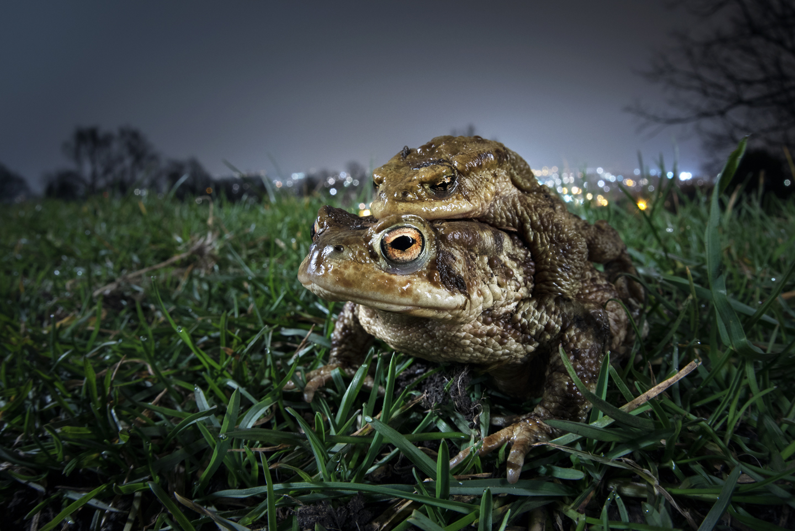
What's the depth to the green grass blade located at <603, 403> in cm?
Around 9.7 cm.
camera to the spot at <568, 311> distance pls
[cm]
The spot at <568, 311> sits about 11.7 cm away.
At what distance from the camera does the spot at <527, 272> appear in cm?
Somewhere near 11.8 cm.
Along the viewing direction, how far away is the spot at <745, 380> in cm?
The camera is 11.2 cm from the spot at <745, 380>.
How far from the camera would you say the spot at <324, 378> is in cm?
Roughly 13.1 cm from the viewpoint.
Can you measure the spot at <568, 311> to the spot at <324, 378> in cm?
Roughly 6.4 cm in a straight line.
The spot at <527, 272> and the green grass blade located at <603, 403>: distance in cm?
Straight line: 3.4 cm.
